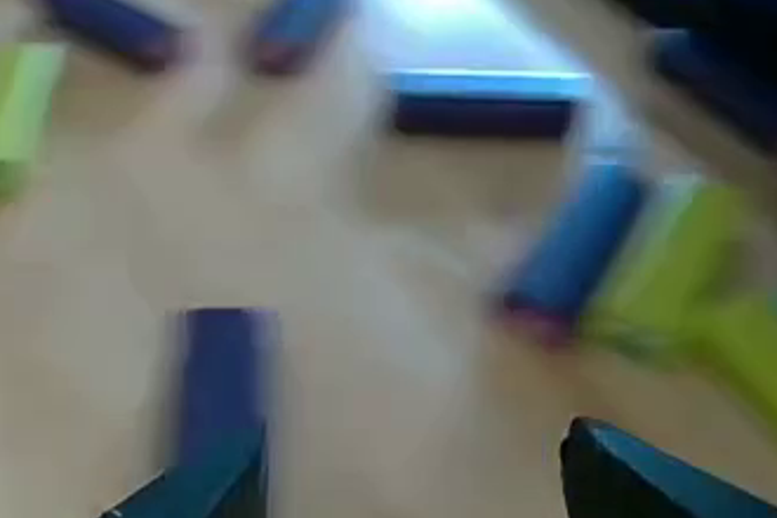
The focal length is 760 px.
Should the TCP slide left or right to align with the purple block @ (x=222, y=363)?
Left.

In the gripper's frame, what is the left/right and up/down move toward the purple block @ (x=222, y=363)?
4.4cm to the left, 2.1cm down.

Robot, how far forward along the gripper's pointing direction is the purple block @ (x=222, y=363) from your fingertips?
8.3cm.

